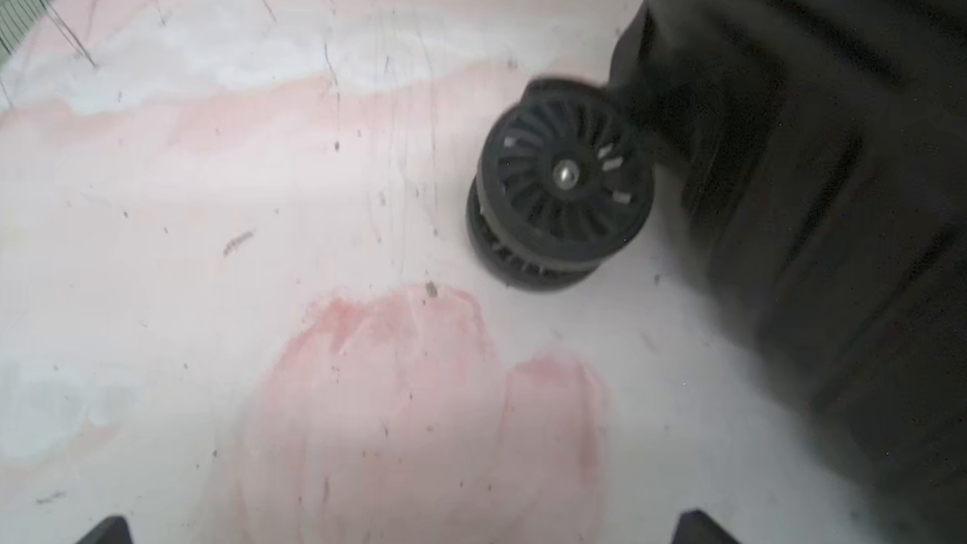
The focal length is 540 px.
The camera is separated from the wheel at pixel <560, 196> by 157 millimetres.
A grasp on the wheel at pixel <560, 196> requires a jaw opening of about 62 millimetres.
